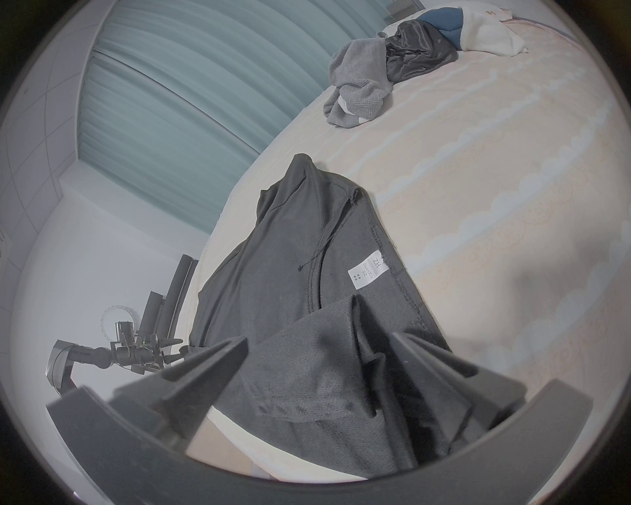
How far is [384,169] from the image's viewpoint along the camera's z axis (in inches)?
6.51

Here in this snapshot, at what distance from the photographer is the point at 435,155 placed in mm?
126

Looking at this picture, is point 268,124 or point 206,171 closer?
point 268,124

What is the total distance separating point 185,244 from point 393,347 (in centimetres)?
278.6

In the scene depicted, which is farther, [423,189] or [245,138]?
[245,138]

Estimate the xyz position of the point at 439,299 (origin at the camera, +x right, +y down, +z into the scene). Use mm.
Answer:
(76, 28, 88)

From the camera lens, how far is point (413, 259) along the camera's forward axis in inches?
4.36

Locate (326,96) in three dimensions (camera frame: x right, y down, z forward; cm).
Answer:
(5.4, -75.7, 64.0)

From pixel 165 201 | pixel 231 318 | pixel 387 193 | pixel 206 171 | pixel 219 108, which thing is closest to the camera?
pixel 387 193

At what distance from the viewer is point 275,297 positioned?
0.644ft

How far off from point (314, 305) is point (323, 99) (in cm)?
90.0

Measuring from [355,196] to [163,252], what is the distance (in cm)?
270.9

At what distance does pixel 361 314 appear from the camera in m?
0.12

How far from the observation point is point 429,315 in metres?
0.09

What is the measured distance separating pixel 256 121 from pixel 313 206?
1488 millimetres

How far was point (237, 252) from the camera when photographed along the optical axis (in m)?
0.37

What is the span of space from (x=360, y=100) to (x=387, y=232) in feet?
0.78

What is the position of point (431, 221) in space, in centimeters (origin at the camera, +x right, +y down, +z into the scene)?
(8.7, -2.4, 11.1)

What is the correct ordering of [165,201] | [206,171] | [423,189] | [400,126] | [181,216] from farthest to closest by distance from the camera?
[181,216] > [165,201] > [206,171] > [400,126] > [423,189]

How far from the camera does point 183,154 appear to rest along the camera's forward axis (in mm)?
1336

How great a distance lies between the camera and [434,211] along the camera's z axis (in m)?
0.11

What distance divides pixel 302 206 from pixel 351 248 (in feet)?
0.39

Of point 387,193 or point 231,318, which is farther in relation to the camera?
point 231,318
